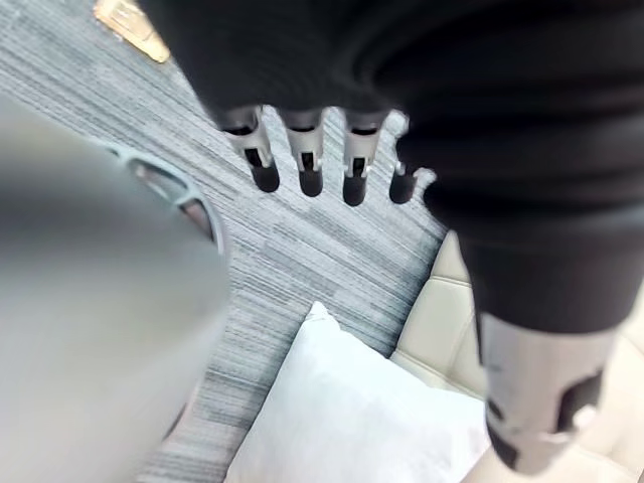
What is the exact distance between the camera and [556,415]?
0.284 ft

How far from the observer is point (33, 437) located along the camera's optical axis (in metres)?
0.095

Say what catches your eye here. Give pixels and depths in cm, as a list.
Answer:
- white cushion (352, 423): 48.3 cm
- gold floor plate (130, 22): 45.5 cm

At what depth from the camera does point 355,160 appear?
0.173 meters

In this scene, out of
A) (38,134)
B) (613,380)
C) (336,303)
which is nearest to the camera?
(38,134)

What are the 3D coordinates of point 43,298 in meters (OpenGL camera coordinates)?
(-0.095, -0.016, -0.101)

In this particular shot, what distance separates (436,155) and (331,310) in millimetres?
623

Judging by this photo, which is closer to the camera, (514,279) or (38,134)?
(514,279)

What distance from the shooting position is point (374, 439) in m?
0.455

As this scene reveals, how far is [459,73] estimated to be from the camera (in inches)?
2.14

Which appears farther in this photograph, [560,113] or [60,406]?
[60,406]

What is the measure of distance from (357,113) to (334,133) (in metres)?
0.557

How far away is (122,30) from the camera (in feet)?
1.480

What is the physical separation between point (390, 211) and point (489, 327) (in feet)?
2.111

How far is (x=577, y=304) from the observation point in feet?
0.220

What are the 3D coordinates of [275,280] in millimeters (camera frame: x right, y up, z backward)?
(-110, -59, -605)

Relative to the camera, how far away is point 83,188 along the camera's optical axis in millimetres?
130

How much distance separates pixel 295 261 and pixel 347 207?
163 mm
